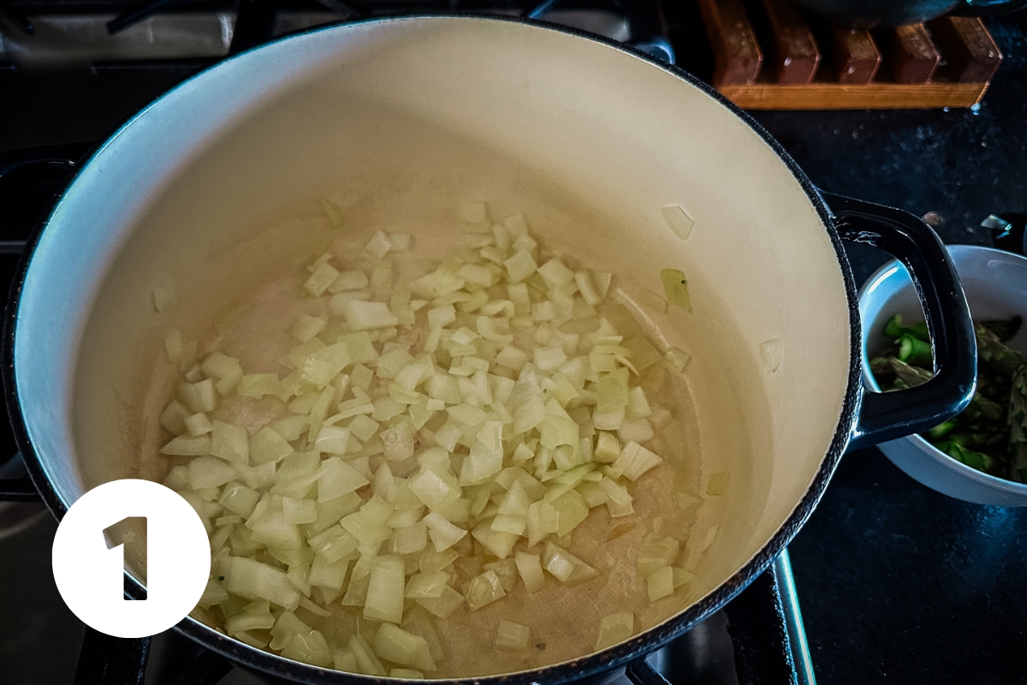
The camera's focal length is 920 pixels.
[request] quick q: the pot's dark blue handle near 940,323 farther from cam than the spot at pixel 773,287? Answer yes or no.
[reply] No
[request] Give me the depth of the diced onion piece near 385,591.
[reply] 32.1 centimeters
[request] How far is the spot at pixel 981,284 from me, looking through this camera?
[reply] 36.2 centimeters
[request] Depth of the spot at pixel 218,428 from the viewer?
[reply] 36.6 centimeters
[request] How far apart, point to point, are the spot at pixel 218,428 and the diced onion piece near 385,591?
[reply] 10.0 centimeters
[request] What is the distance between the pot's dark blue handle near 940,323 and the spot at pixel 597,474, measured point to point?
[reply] 13.6 centimeters
